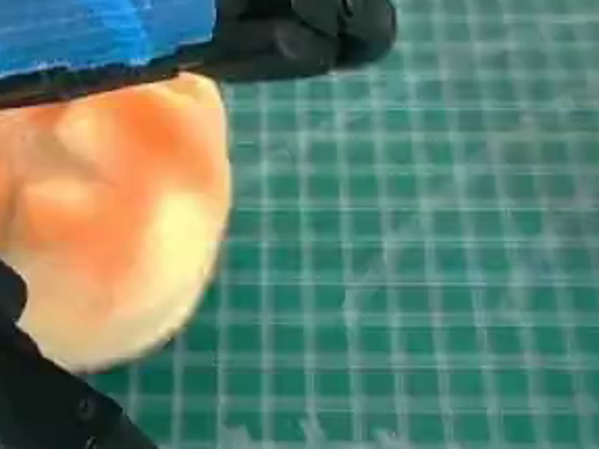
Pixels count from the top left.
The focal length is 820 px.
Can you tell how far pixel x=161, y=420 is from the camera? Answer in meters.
About 0.173 m.
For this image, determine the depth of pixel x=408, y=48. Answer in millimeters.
About 219 mm.
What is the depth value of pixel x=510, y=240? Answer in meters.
About 0.194 m.
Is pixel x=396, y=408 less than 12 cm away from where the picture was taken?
Nope.
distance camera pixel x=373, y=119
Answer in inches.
About 8.2 in.
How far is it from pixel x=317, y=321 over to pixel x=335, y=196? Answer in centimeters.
About 3.2 cm.
